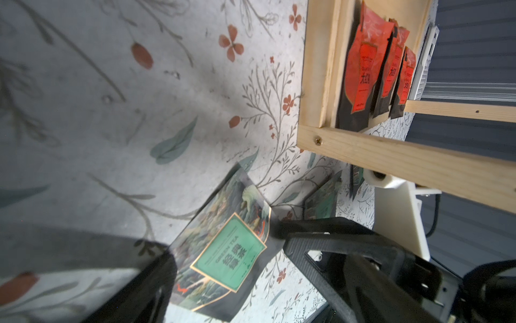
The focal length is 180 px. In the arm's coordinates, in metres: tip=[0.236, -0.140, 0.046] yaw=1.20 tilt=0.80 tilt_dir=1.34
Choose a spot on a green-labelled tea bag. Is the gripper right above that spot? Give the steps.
Green-labelled tea bag: at (232, 252)
Where the gripper would land: (220, 230)
Gap right in the picture ≈ 0.006 m
Gap up in the picture ≈ -0.022 m
Picture right, in the arm's axes = (cos(yaw), sin(yaw)) = (cos(1.20), sin(1.20)) = (0.362, 0.932)
Picture up, in the arm's axes = (-sin(yaw), cos(yaw)) = (-0.932, 0.362)
Move = gap right × picture right + gap up × picture up = 0.006 × (0.362, 0.932) + (-0.022) × (-0.932, 0.362) = (0.023, -0.002) m
Goal = tip + move = (0.236, -0.140) + (0.023, -0.002) = (0.259, -0.142) m
Distance to move = √(0.023² + (-0.002)²) = 0.023 m
Lined up (within 0.02 m)? 0.023 ≥ 0.02, so no
